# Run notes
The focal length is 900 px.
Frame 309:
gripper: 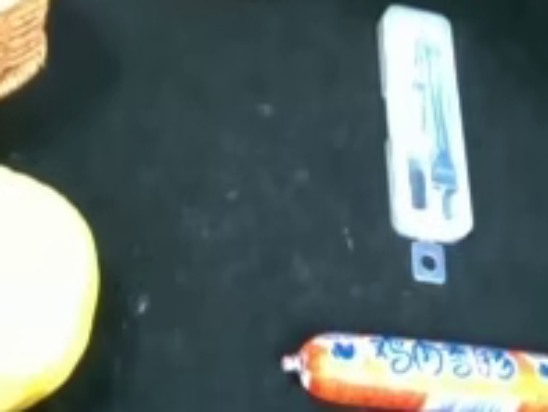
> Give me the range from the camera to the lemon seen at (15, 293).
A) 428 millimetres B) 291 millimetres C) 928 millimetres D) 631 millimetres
B)
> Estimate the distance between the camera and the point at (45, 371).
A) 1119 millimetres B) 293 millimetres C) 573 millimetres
B)
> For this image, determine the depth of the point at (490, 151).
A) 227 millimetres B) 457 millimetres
B)
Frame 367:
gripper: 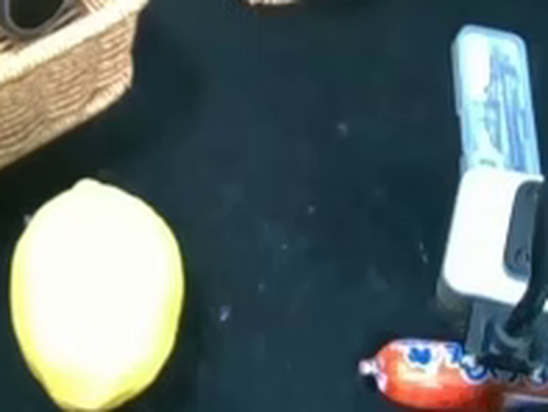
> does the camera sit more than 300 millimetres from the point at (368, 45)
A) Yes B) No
A)
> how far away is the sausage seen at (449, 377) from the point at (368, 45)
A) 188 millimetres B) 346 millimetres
A)
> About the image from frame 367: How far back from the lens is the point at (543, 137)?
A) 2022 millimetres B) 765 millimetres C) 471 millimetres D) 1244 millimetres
C)
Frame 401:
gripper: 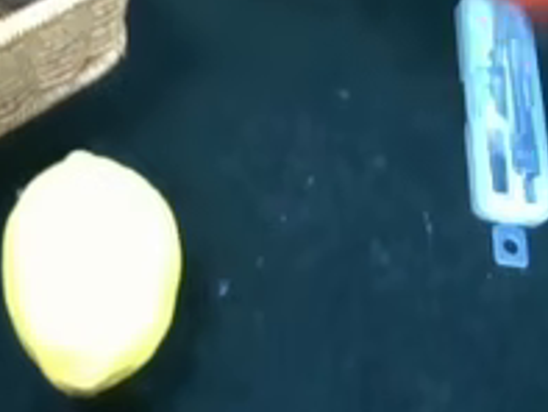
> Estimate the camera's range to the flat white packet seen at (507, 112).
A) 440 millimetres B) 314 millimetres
A)
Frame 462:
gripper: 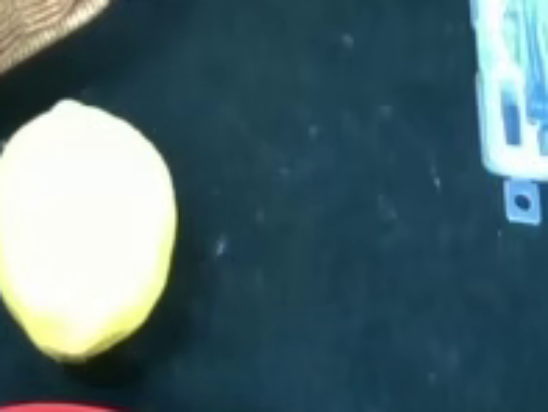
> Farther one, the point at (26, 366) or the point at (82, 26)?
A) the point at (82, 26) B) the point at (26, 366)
A)
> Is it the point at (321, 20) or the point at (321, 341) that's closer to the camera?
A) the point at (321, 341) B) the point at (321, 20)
A)
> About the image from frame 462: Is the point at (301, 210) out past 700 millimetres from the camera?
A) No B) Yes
A)
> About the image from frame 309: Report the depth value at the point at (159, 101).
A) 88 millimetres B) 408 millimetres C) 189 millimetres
B)
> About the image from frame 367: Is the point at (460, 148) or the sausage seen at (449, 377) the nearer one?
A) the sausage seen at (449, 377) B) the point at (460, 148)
A)
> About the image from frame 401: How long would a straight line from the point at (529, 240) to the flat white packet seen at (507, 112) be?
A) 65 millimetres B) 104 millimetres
A)
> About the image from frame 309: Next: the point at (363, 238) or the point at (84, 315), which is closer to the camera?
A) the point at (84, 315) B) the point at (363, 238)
A)
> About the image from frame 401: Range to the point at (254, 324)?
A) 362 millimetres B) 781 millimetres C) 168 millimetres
A)
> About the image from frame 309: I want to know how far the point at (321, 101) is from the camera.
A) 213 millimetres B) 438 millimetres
B)
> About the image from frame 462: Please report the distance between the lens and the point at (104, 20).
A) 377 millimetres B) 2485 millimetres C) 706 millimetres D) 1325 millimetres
A)
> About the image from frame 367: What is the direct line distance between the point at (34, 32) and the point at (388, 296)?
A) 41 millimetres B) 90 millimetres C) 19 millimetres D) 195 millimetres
D)
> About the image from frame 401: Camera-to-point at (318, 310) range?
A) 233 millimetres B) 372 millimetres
B)
